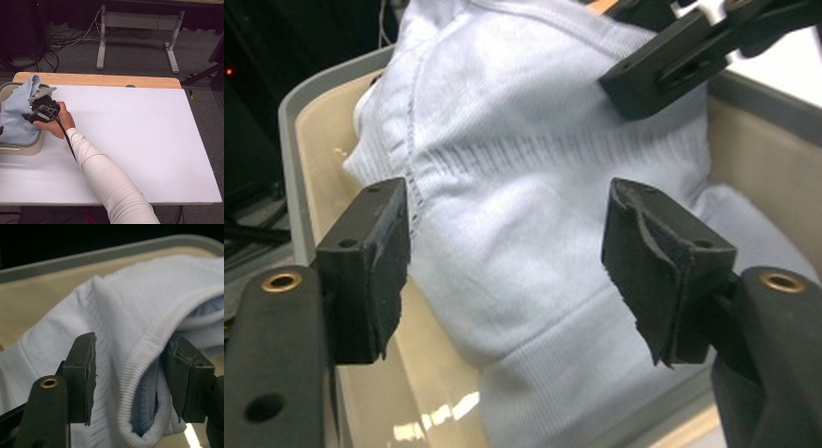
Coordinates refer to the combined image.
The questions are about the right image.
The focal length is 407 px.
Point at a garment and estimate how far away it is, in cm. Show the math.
Location: (523, 168)
Opposite edges: (414, 273), (705, 101)
Apparent size = sqrt((705 - 414)^2 + (273 - 101)^2) = 338 px
True size ≈ 15.1 cm
Depth = focal length * true size / apparent size = 407 * 15.1 / 338 = 18.2 cm
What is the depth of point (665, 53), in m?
0.144
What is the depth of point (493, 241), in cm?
16.2
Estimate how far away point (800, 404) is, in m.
0.050
